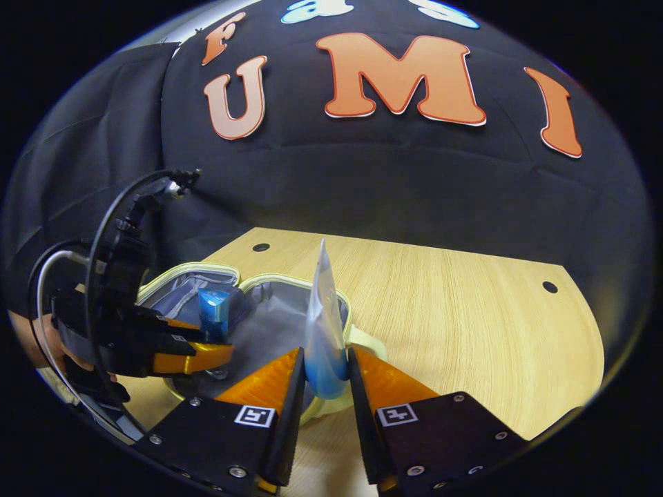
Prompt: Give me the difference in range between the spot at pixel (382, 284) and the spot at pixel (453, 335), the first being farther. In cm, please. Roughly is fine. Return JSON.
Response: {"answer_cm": 15}

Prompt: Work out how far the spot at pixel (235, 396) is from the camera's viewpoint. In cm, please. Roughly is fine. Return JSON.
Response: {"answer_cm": 7}

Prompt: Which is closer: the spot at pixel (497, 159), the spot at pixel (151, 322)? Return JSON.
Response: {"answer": "spot at pixel (151, 322)"}

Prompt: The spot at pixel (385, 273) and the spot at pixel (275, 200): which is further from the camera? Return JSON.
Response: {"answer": "spot at pixel (275, 200)"}

